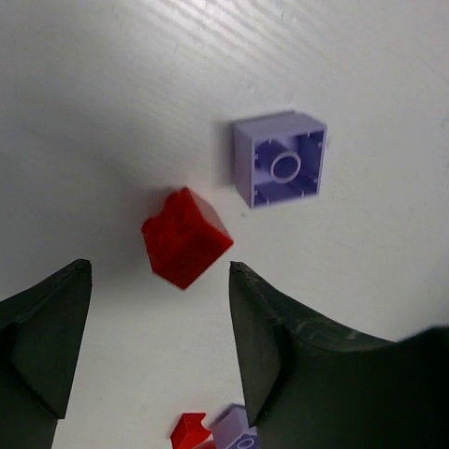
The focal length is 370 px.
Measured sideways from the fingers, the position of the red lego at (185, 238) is 1.1 centimetres to the right.
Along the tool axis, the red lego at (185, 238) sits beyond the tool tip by 0.9 centimetres.
